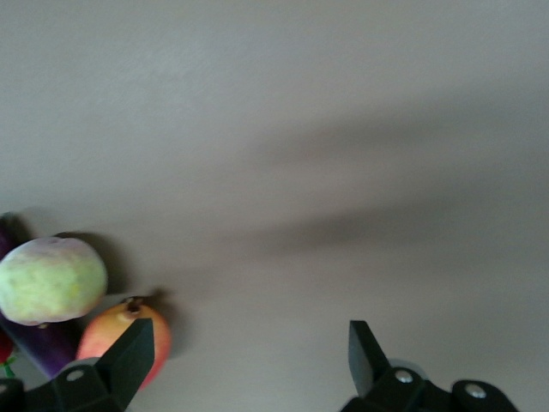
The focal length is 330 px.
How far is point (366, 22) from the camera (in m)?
0.239
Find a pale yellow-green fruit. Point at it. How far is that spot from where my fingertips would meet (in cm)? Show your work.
Where the fingertips would meet: pixel (254, 328), depth: about 16.4 cm
Pale yellow-green fruit: pixel (52, 276), depth: about 25.5 cm
Forward = object depth - fingertip depth = 25.5 - 16.4 = 9.1 cm
Right of the fingertips: about -16.3 cm
Down from the fingertips: about -0.6 cm
Total distance = sqrt(forward^2 + right^2 + down^2) = sqrt(9.1^2 + (-16.3)^2 + (-0.6)^2) = 18.7 cm
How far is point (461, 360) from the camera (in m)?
0.322
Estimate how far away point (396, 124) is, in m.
0.260
